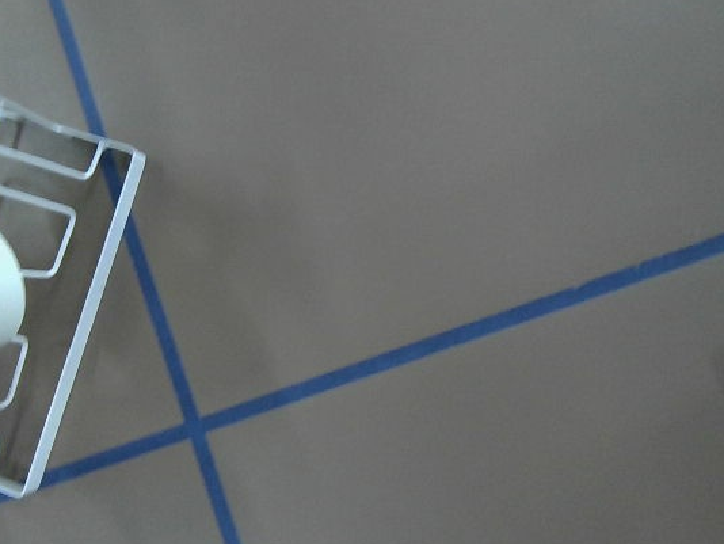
depth of the point at column 118, row 248
38.7 cm
Give me the depth of the point at column 259, row 198.
37.9 cm
How far back from the lens is the point at column 358, row 330?
36.4 cm
Tell me the distance from the viewpoint to the point at column 444, row 319.
35.8 cm
From where this photo was taken, how far away is the point at column 107, row 164?
39.2 cm
Let me check the distance from the point at column 107, row 164 to the point at column 259, row 198.
10.2 cm
